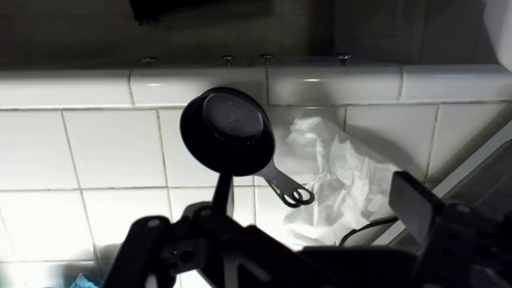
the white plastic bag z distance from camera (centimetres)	35.2
